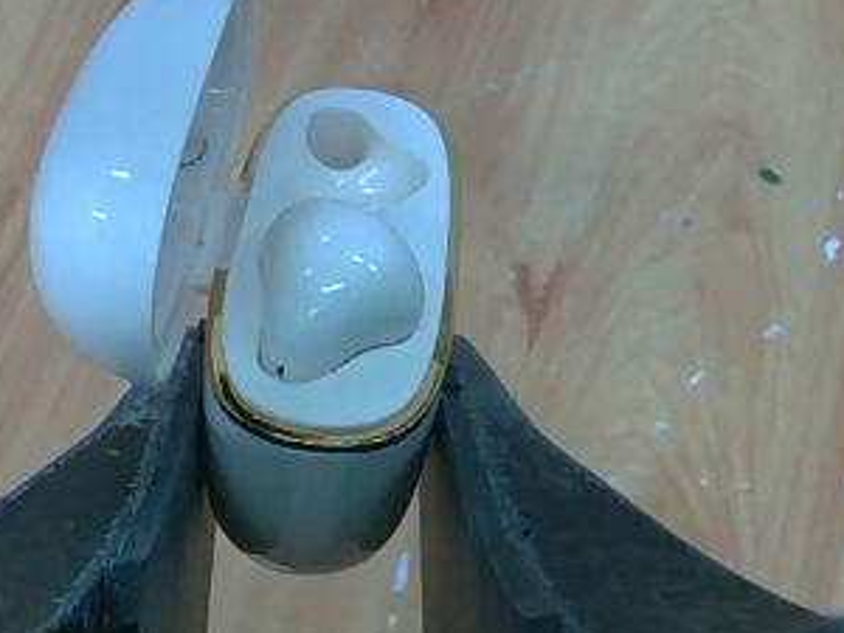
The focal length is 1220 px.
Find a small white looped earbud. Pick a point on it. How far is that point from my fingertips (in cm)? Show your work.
Where the fingertips would meet: at (328, 354), depth ≈ 14.9 cm
Small white looped earbud: at (339, 263), depth ≈ 10.6 cm
Forward = object depth - fingertip depth = 10.6 - 14.9 = -4.3 cm
Right of the fingertips ≈ 0.1 cm
Down from the fingertips ≈ -1.3 cm
Straight-line distance = √(forward² + right² + down²) = √((-4.3)² + 0.1² + (-1.3)²) = 4.5 cm
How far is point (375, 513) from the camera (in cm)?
11.1
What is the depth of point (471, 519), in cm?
9.9
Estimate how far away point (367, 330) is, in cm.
10.7
